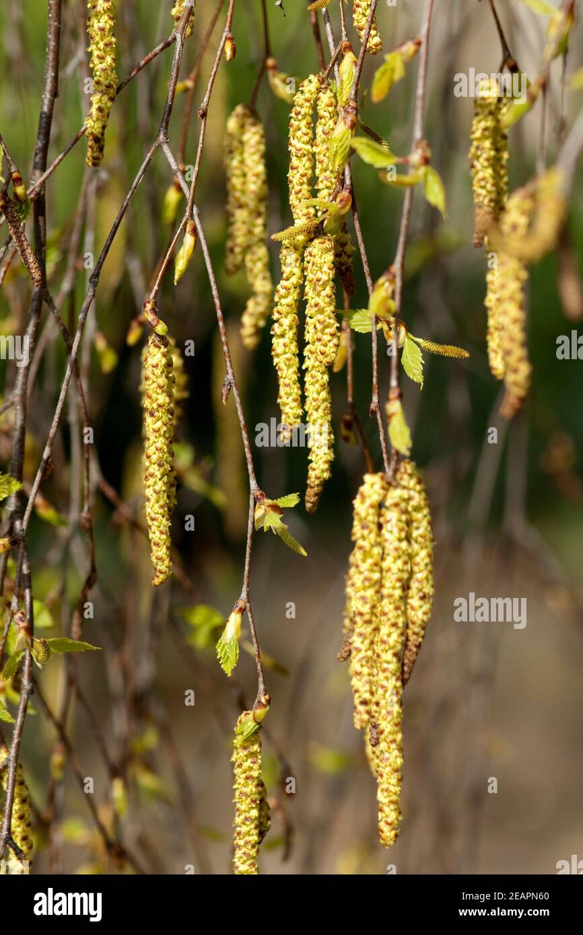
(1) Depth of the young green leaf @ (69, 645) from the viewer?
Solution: 25.1cm
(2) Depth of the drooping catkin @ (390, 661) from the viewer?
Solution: 22.3cm
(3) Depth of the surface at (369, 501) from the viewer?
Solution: 22.0cm
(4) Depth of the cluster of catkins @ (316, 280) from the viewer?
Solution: 22.8cm
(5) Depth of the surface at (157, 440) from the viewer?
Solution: 23.8cm
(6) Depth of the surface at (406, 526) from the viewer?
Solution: 22.2cm
